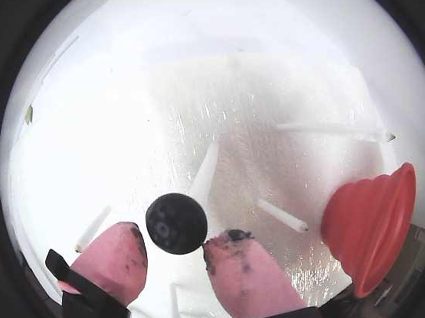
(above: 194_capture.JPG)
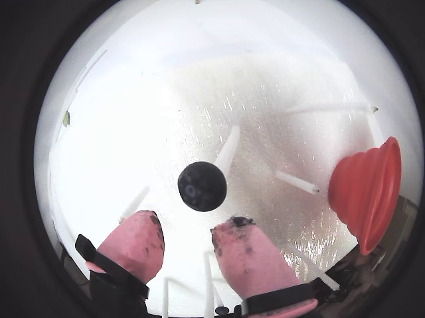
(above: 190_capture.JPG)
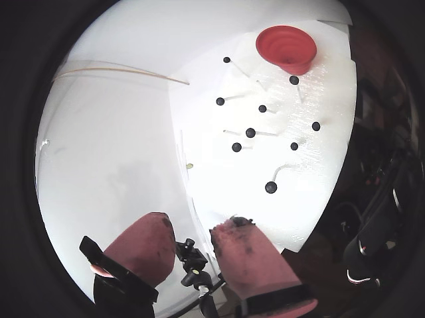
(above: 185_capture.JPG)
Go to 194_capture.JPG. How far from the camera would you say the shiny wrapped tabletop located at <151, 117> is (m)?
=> 0.164
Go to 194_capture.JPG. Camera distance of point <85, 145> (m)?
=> 0.154
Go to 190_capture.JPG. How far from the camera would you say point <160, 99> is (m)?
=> 0.157
